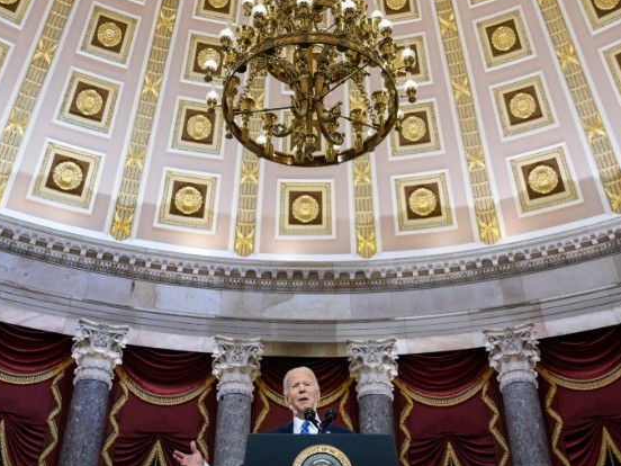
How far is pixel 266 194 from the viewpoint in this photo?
16587 mm

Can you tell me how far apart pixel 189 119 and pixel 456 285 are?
641cm

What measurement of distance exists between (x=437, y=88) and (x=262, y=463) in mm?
13382

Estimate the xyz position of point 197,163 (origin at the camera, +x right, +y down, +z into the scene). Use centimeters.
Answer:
(-234, -143, 1659)

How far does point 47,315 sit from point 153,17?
21.2 feet

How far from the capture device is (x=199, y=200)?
16384 millimetres

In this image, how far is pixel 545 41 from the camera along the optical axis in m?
15.9

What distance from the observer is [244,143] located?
10032 millimetres

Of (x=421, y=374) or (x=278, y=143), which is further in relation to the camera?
(x=278, y=143)

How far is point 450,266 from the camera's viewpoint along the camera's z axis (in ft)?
49.3

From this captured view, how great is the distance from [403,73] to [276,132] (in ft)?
5.85

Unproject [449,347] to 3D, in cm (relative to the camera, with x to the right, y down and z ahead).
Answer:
(249, 204, 1453)

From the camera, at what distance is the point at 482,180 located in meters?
16.0

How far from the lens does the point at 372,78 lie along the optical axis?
1687 cm

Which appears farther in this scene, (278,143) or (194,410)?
(278,143)

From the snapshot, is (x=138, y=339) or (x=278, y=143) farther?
(x=278, y=143)

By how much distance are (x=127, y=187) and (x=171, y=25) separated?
3480mm

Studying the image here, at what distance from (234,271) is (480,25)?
7085 mm

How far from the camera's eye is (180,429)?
14001 mm

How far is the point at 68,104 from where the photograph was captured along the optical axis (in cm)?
1605

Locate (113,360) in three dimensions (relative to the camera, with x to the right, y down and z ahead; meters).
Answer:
(-3.35, 2.17, 13.76)
